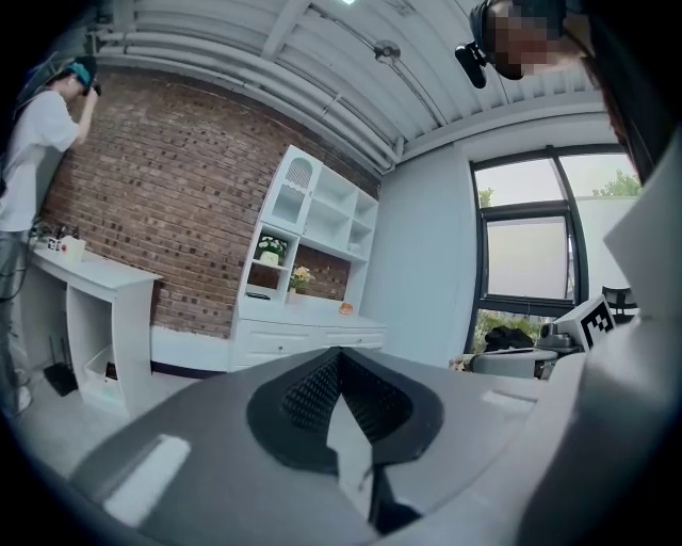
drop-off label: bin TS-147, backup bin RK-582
### Is the desk at column 304, row 336 nearer to the point the photo was taken from than the surface at column 269, row 169?
yes

### What depth would a depth sensor at the camera report for the surface at column 293, row 137 in centimetres? Roughly is fine.
approx. 132 centimeters

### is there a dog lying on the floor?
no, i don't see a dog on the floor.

### How far does the camera sit from the surface at column 261, row 229 in centimetres? Roughly is fine.
approx. 102 centimeters

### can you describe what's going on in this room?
it's a wide fisheye view of a room with a brick wall, a white cabinet holding potted flowers, and a big dark-framed window. a person in a white t-shirt stands on the left with a hand up near their face, and part of another person shows at the top right. a black gripper part sits at the bottom of the view.

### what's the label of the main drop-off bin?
the main drop-off bin is TS-147.

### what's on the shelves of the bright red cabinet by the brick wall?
the cabinet is actually white, and it has potted flowers on it.

